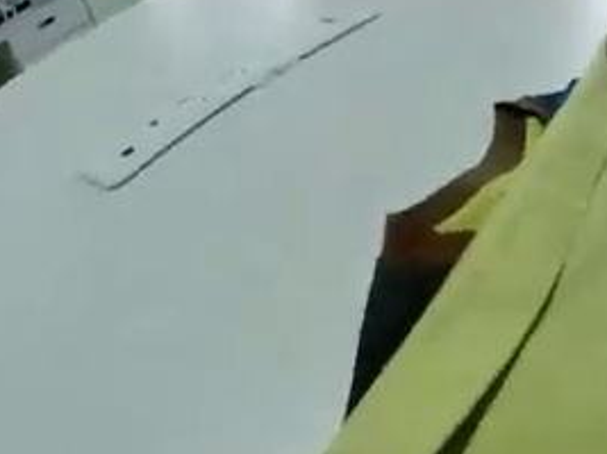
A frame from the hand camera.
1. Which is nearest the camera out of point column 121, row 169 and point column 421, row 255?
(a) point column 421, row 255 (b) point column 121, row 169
a
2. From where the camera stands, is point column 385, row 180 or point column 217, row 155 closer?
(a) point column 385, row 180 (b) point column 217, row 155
a
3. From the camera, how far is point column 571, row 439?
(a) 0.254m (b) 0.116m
b
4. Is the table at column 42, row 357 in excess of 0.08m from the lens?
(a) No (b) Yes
b
